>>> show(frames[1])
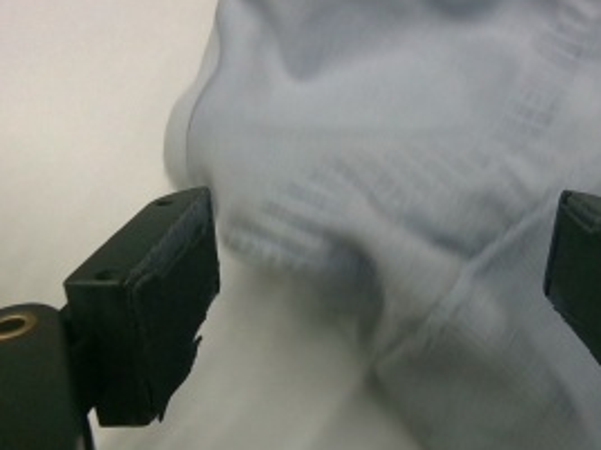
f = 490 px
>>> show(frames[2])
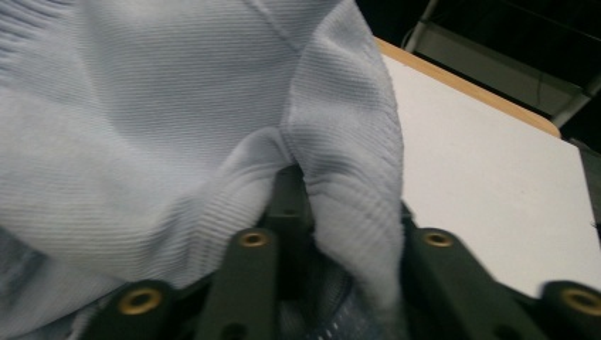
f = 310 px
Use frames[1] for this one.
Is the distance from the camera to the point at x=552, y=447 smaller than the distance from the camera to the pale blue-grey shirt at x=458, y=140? Yes
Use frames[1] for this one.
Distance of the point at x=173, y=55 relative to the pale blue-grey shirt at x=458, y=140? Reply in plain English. The pale blue-grey shirt at x=458, y=140 and the point at x=173, y=55 are 15.0 centimeters apart.
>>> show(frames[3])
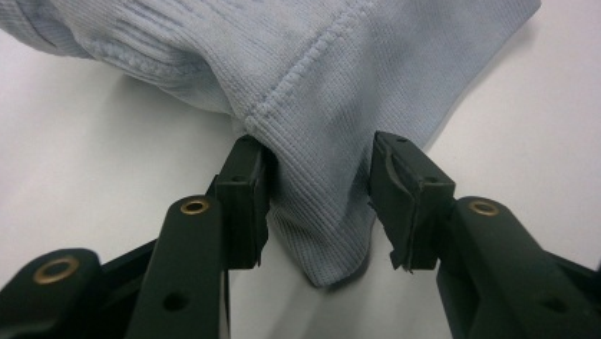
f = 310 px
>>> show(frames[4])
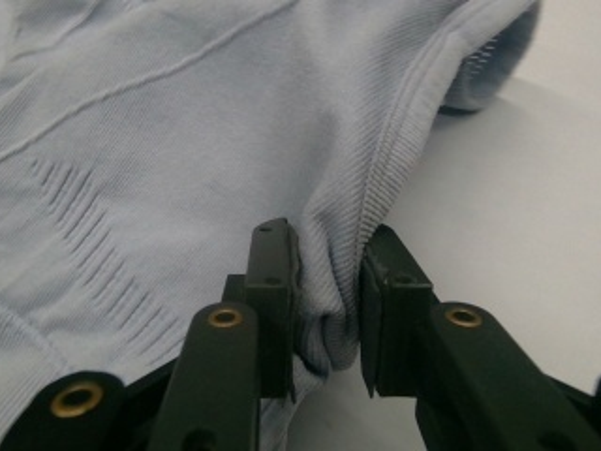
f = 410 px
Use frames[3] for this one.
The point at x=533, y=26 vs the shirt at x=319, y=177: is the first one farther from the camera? Yes
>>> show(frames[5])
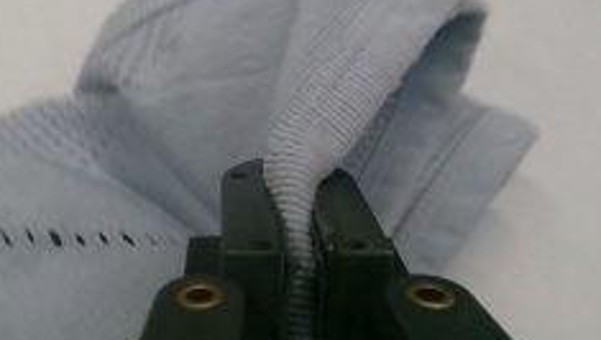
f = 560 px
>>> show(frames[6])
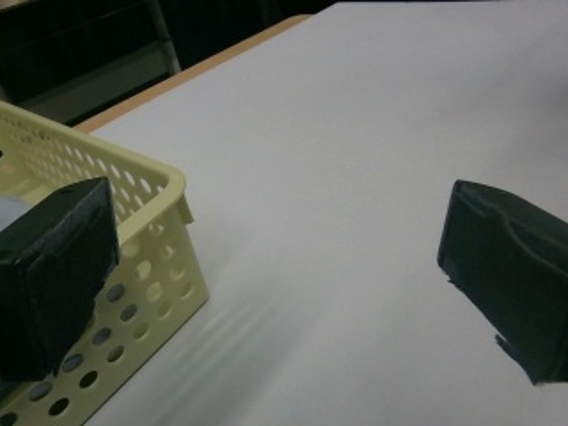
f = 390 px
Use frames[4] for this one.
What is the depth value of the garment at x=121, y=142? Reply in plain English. The camera sees the garment at x=121, y=142 at a depth of 16.7 centimeters.
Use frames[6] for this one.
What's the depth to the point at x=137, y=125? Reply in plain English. From the look of it, the point at x=137, y=125 is 42.2 centimeters from the camera.
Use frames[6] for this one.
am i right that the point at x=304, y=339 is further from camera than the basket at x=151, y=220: Yes
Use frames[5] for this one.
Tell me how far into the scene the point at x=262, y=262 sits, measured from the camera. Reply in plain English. Measured from the camera, the point at x=262, y=262 is 7.6 centimeters away.
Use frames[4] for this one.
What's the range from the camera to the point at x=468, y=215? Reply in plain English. Along the camera's viewing axis, the point at x=468, y=215 is 16.2 centimeters out.
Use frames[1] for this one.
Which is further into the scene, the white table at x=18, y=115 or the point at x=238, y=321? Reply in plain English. Comparing the white table at x=18, y=115 with the point at x=238, y=321, the object at greater depth is the white table at x=18, y=115.
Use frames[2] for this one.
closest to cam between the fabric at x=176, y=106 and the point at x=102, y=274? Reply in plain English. Depth-wise, of the fabric at x=176, y=106 and the point at x=102, y=274, the nearer is the point at x=102, y=274.
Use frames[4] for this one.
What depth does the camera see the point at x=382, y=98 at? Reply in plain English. The camera sees the point at x=382, y=98 at a depth of 9.6 centimeters.
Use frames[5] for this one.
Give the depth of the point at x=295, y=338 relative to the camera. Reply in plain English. The point at x=295, y=338 has a depth from the camera of 8.4 centimeters.
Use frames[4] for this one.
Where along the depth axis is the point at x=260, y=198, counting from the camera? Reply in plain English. The camera's distance to the point at x=260, y=198 comes out to 13.6 centimeters.
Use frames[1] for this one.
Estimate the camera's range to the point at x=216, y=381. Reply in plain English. Along the camera's viewing axis, the point at x=216, y=381 is 14.1 centimeters out.
